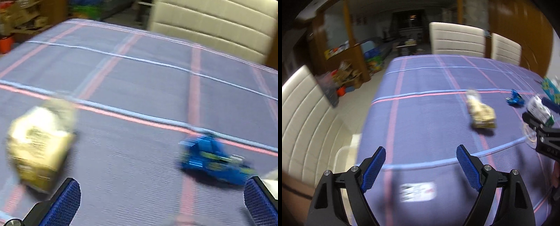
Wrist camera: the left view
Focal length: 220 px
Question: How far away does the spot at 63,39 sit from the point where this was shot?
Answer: 44 centimetres

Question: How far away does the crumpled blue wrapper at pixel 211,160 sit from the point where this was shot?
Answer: 18 centimetres

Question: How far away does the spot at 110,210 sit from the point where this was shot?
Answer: 16 centimetres

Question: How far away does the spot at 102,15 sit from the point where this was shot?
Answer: 289 centimetres

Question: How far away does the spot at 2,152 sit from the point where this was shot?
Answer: 19 centimetres

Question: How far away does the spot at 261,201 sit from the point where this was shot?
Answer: 8 centimetres

